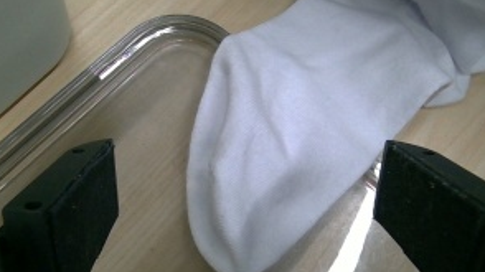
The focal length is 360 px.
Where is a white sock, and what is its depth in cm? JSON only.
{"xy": [325, 76], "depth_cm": 16.4}
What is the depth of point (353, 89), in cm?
16.8
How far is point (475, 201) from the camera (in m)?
0.07
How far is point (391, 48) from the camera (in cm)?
18.1
